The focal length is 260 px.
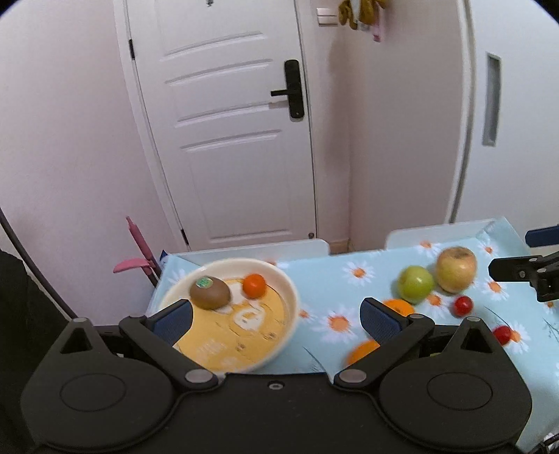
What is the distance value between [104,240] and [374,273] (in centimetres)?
91.4

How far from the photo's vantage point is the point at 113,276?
85.6cm

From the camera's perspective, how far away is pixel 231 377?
61 mm

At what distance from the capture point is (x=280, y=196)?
1348 millimetres

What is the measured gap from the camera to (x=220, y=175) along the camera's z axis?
1264 millimetres

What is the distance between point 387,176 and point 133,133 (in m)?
1.12

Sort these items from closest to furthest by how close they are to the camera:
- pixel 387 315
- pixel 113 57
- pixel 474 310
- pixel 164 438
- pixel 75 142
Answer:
1. pixel 164 438
2. pixel 387 315
3. pixel 474 310
4. pixel 75 142
5. pixel 113 57

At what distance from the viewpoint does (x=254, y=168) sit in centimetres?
125.0

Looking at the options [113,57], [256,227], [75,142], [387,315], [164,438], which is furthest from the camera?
[256,227]

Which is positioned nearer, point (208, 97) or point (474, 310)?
point (474, 310)

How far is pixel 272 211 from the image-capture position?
140.0 cm

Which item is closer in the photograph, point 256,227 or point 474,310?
point 474,310

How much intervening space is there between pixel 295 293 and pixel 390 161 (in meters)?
0.63

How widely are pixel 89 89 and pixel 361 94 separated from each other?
1.06m

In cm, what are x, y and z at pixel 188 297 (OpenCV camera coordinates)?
(-13.8, 8.7, 38.8)

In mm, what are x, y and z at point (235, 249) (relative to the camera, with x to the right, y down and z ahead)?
(-69, 13, 432)

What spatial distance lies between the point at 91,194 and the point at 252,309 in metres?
0.79

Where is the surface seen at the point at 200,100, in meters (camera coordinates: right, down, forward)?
(-0.350, -0.648, 1.037)

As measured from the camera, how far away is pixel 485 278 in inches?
13.47

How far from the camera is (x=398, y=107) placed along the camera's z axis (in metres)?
0.60

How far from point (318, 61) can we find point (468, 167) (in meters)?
0.85

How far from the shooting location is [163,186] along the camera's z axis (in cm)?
127.4
